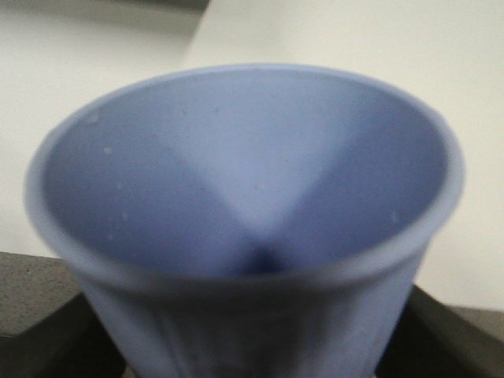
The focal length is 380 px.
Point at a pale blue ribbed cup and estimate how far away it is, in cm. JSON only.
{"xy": [243, 228], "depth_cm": 13.6}
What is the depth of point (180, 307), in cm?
5.4
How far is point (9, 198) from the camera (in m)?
0.415
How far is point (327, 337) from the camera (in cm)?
6.2
